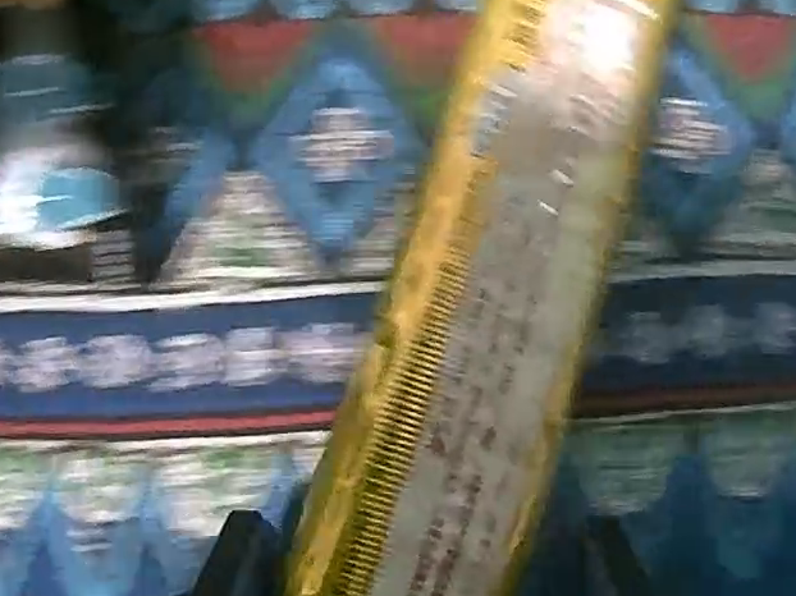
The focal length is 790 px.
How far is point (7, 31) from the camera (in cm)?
13.7
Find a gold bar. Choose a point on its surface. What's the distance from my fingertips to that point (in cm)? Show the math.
Where the fingertips would meet: at (430, 558), depth ≈ 12.9 cm
Gold bar: at (456, 435), depth ≈ 11.7 cm
Forward = object depth − fingertip depth = 11.7 − 12.9 = -1.2 cm
Right of the fingertips ≈ 0.4 cm
Down from the fingertips ≈ -2.2 cm
Straight-line distance = √(forward² + right² + down²) = √((-1.2)² + 0.4² + (-2.2)²) = 2.5 cm
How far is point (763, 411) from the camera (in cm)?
15.0
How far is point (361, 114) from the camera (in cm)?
16.0
